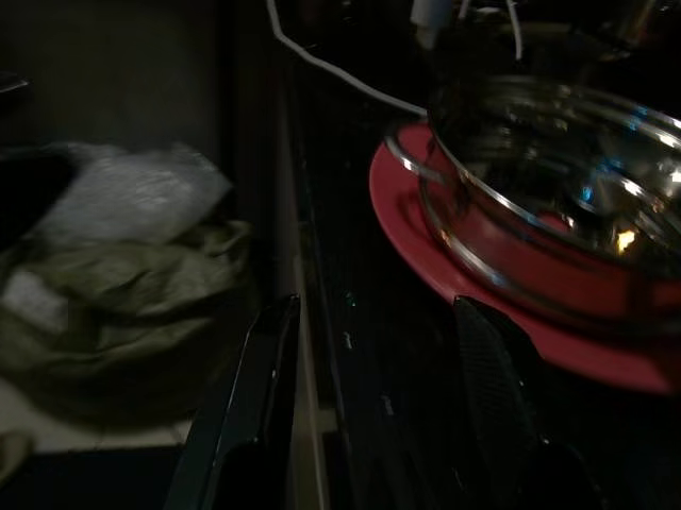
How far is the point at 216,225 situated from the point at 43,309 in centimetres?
34.2

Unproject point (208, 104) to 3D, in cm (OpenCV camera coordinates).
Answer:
(-28.3, -29.1, 89.6)

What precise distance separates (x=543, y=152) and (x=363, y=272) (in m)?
0.14

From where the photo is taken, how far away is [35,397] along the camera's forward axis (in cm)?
80.3

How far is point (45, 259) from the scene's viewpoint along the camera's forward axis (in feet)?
2.57

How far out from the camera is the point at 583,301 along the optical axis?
16.9cm

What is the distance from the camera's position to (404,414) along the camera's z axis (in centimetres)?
15.5

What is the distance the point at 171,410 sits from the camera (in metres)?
0.89

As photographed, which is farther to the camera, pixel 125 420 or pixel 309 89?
pixel 125 420

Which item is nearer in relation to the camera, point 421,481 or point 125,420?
point 421,481

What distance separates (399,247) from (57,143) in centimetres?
96.1

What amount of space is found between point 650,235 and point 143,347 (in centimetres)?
76.1

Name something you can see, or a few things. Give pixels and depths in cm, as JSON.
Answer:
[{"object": "pale plastic bag", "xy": [133, 191], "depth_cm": 83.5}, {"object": "crumpled olive bag", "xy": [129, 308], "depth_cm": 74.4}]

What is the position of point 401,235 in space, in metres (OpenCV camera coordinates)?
(0.026, -0.004, 0.198)

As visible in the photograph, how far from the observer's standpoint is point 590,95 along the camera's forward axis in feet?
0.83

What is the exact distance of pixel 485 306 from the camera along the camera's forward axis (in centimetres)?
10.0

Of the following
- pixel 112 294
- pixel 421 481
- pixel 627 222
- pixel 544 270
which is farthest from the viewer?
pixel 112 294

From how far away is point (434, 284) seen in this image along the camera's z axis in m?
0.18
